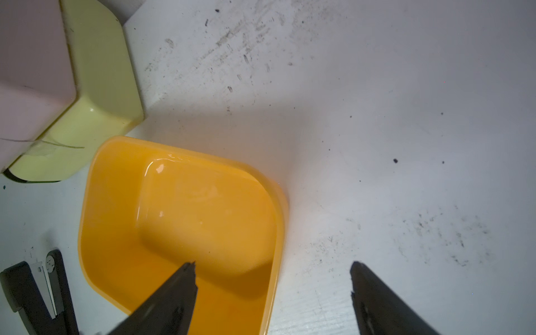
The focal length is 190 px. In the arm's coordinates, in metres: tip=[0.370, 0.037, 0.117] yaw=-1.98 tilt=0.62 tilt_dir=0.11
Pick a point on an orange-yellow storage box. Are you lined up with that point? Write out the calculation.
Orange-yellow storage box: pixel (203, 208)
Where the gripper would land if lowered straight down: (305, 224)
Gap right in the picture ≈ -0.129 m
Gap up in the picture ≈ 0.009 m
Picture right, in the arm's axes = (cos(yaw), sin(yaw)) = (cos(-1.98), sin(-1.98)) = (-0.398, -0.917)
Picture up, in the arm's axes = (-sin(yaw), cos(yaw)) = (0.917, -0.398)
Move = gap right × picture right + gap up × picture up = -0.129 × (-0.398, -0.917) + 0.009 × (0.917, -0.398) = (0.060, 0.115) m
New position = tip + move = (0.370, 0.037) + (0.060, 0.115) = (0.430, 0.152) m
Length of the move = √(0.060² + 0.115²) = 0.130 m
Lined up (within 0.02 m)? 0.130 ≥ 0.02, so no
